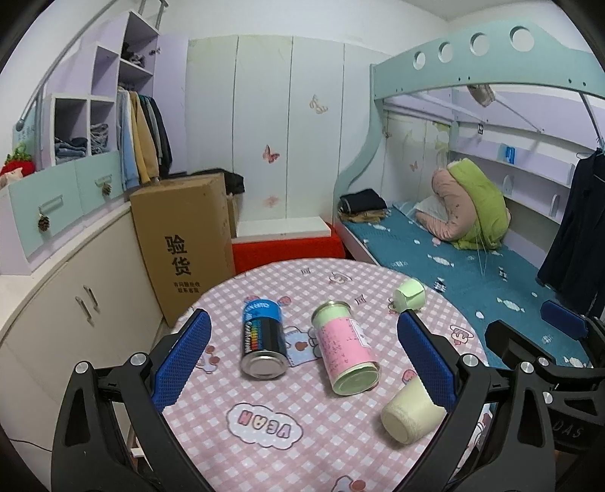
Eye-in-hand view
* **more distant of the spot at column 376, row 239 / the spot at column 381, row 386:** The spot at column 376, row 239
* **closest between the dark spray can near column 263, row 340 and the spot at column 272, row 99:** The dark spray can near column 263, row 340
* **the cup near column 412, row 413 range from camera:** 17.9 centimetres
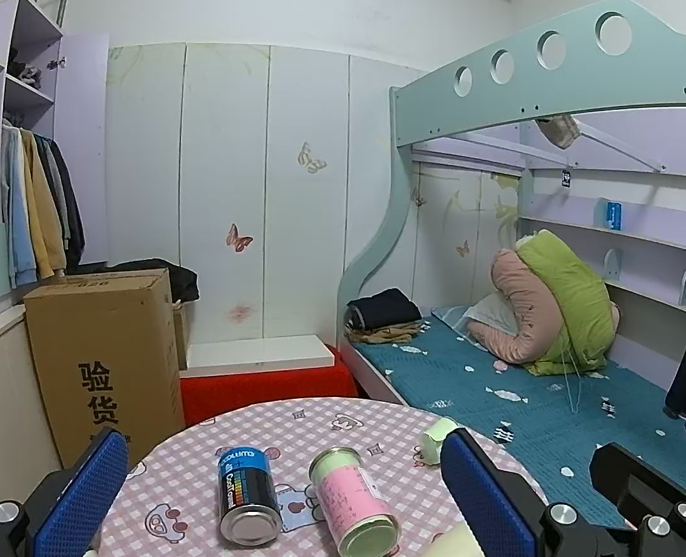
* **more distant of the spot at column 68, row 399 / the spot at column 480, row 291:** The spot at column 480, row 291
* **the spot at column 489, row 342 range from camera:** 173.2 centimetres
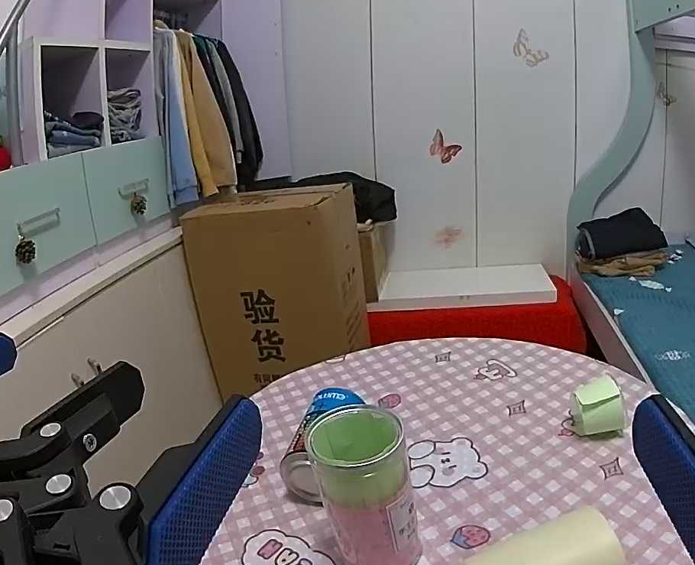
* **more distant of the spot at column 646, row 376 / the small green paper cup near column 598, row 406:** The spot at column 646, row 376
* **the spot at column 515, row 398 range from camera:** 52.5 centimetres
